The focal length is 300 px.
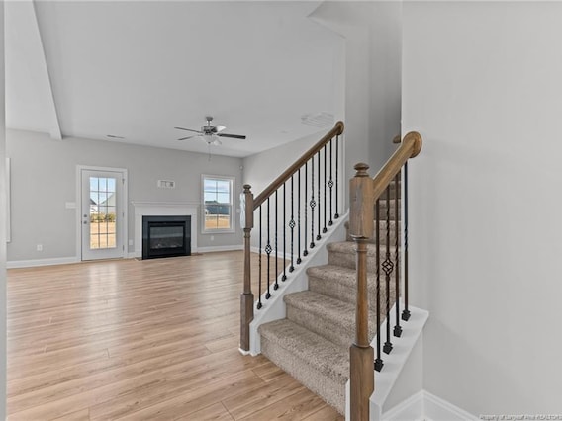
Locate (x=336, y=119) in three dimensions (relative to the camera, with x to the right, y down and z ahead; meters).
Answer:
(0.56, -0.92, 3.07)

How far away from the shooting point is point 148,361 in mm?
2060

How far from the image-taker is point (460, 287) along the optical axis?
4.85 feet

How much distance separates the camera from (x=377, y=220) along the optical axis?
1517mm

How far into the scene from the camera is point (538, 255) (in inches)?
49.0

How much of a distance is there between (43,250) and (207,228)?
11.2 ft

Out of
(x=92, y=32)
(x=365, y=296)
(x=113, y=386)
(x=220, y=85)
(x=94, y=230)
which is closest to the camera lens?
(x=365, y=296)

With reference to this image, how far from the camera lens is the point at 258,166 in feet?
25.3

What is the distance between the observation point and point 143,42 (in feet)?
8.95

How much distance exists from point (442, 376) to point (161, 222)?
21.5 ft

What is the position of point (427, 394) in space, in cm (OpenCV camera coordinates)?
(74, 94, 157)

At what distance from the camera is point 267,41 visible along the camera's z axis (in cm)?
279

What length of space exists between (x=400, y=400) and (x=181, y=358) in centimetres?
144

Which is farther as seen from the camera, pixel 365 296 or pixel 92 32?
pixel 92 32

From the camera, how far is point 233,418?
60.1 inches

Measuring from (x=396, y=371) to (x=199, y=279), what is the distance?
364 cm

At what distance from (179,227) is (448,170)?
661 centimetres

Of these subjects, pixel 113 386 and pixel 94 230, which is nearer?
pixel 113 386

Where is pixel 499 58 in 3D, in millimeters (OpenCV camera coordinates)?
(940, -657, 1345)

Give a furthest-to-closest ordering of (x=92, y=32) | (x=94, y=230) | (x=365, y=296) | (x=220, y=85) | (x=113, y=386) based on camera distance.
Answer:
(x=94, y=230) → (x=220, y=85) → (x=92, y=32) → (x=113, y=386) → (x=365, y=296)

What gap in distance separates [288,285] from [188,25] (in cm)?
229

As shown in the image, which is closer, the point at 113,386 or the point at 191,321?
the point at 113,386

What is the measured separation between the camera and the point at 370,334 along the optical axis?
1691 millimetres
